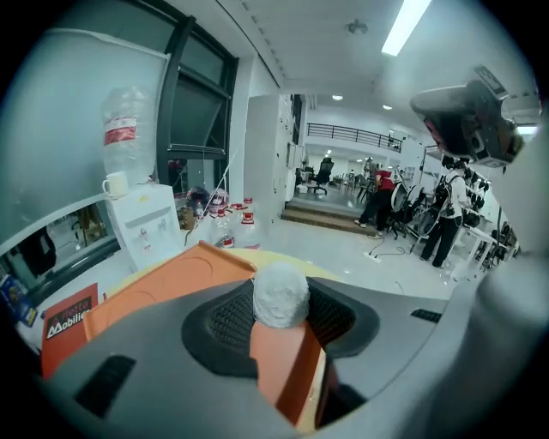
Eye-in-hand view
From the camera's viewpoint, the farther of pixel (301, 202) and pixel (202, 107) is pixel (301, 202).
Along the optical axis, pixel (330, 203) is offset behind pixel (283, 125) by 1.3 m.
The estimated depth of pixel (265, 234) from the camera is 1.9 m.
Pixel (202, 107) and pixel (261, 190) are 1.3 m apart.
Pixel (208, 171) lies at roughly 1.8 m from the camera.
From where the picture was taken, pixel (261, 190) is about 1.7 m away.
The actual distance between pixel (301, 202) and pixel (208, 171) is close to 1.9 m.
